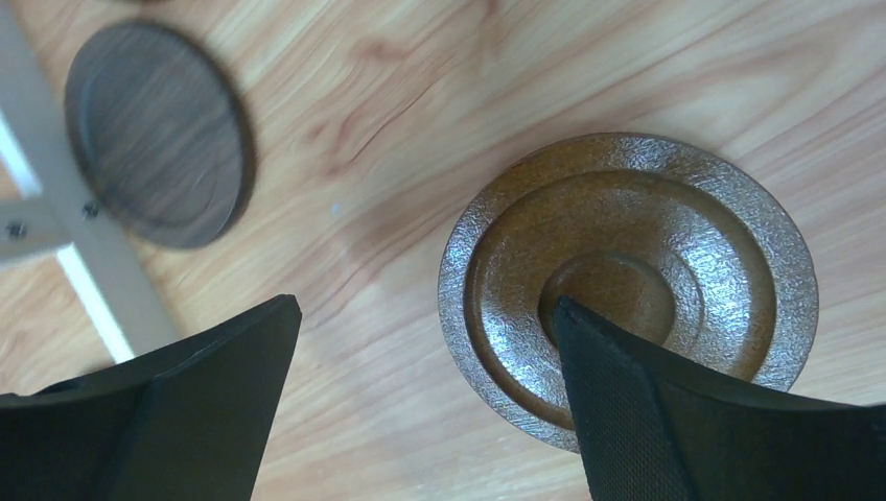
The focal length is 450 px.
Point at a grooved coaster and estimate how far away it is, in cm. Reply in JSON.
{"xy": [627, 282], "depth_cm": 13.5}
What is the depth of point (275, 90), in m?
0.162
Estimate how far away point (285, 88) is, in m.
0.161
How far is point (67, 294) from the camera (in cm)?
23.3
